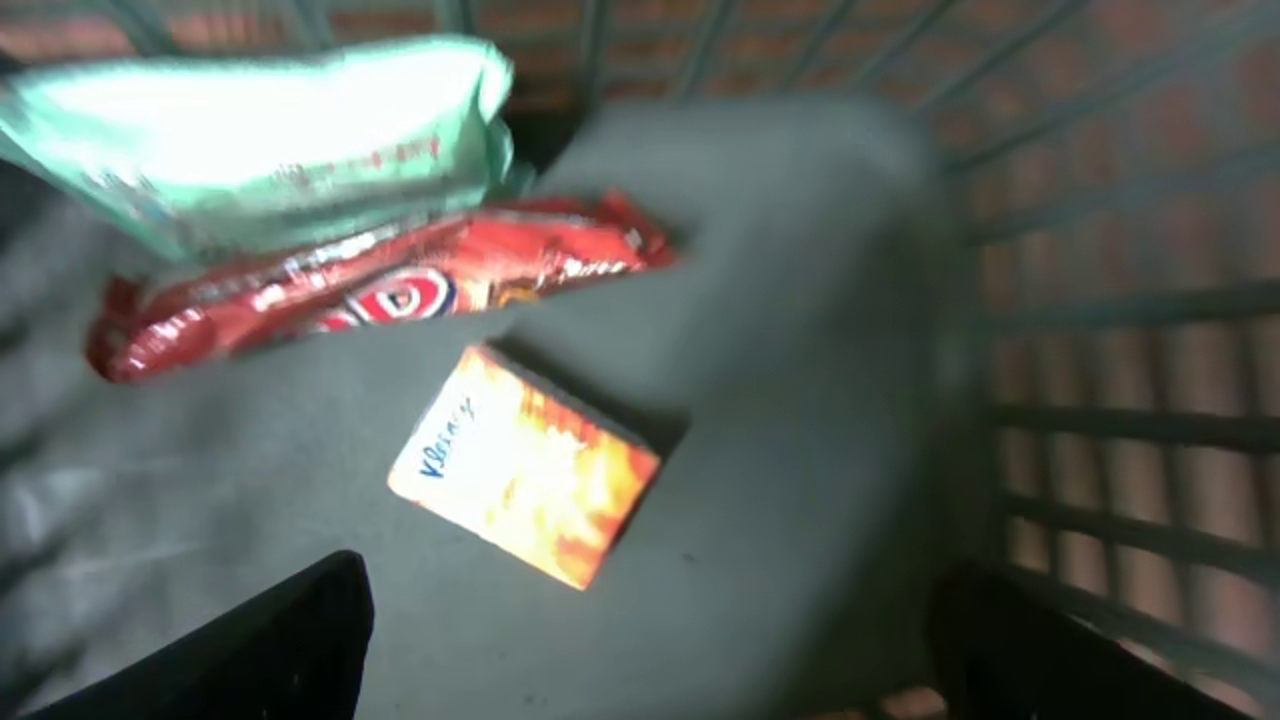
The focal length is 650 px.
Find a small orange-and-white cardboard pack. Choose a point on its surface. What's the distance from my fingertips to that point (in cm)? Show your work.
Where the fingertips would meet: at (638, 591), depth ~ 9.5 cm
Small orange-and-white cardboard pack: at (525, 465), depth ~ 20.7 cm
Ahead = object depth - fingertip depth = 20.7 - 9.5 = 11.2 cm
Right of the fingertips ~ -3.7 cm
Down from the fingertips ~ -0.1 cm
Total distance = sqrt(ahead**2 + right**2 + down**2) = sqrt(11.2**2 + (-3.7)**2 + (-0.1)**2) = 11.8 cm
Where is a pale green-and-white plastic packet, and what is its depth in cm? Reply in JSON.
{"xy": [261, 131], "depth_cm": 15.7}
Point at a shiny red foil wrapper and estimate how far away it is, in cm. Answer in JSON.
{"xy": [381, 291], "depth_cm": 21.1}
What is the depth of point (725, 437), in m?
0.248
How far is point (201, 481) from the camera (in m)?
0.217
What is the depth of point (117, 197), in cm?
16.3
